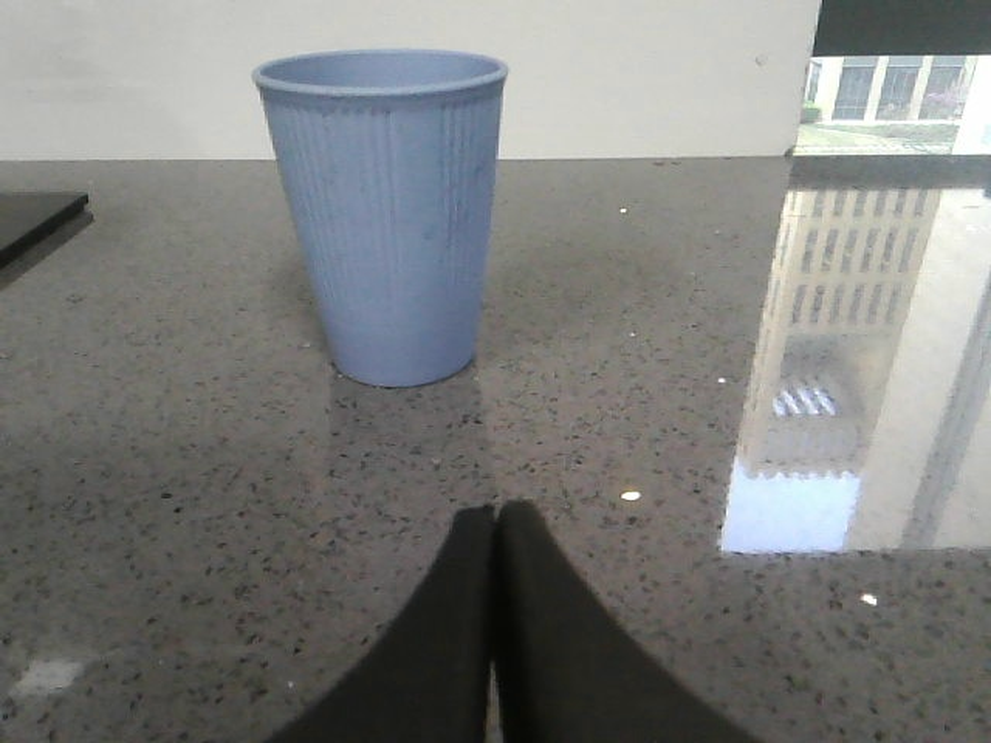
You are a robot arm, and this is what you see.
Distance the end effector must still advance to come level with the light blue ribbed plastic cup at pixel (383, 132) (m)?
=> Roughly 0.131 m ahead of the tips.
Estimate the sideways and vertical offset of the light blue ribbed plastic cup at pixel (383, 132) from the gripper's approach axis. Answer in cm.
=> Shift 3.3 cm to the left and 5.4 cm up.
